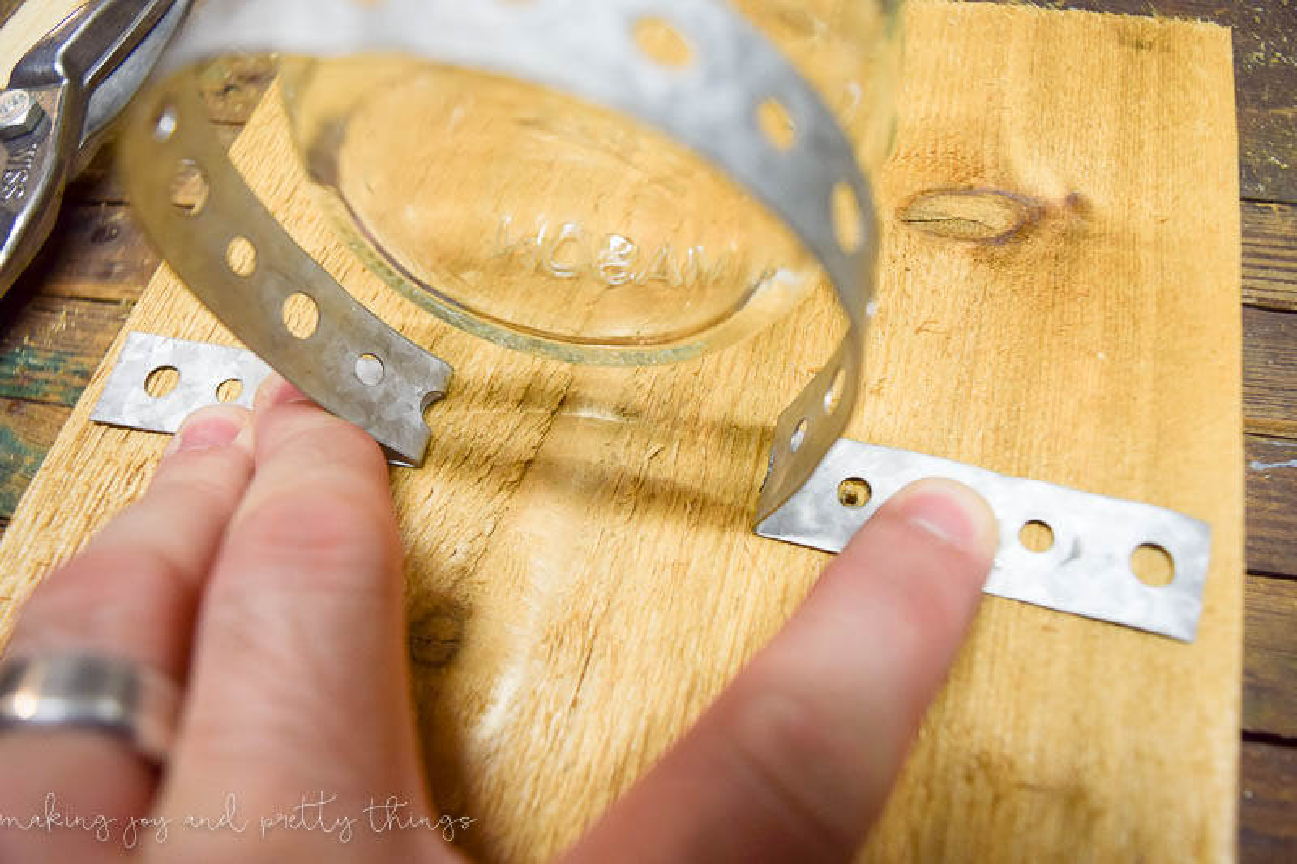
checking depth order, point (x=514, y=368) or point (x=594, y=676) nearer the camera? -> point (x=594, y=676)
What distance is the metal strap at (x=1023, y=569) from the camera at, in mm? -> about 202 mm
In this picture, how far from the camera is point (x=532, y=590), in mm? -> about 206 mm
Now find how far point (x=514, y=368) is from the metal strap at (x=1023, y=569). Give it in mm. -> about 92 mm
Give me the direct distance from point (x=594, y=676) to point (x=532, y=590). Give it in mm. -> about 18 mm
